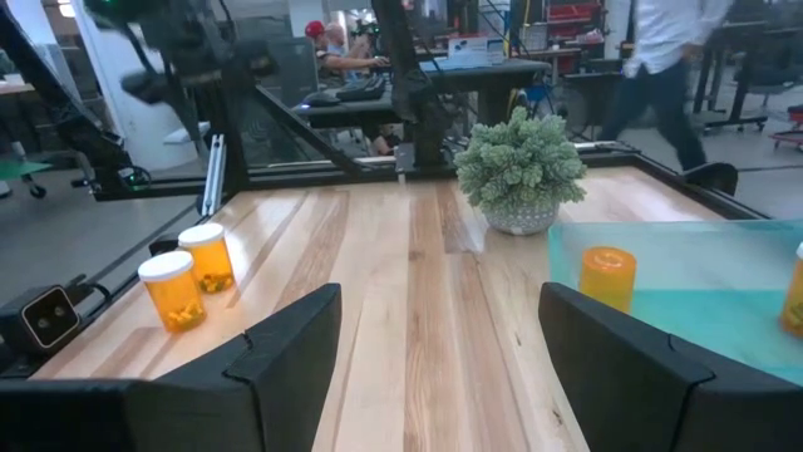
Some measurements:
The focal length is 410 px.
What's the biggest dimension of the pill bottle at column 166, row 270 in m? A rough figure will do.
~0.07 m

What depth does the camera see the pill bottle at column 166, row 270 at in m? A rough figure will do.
~0.35 m

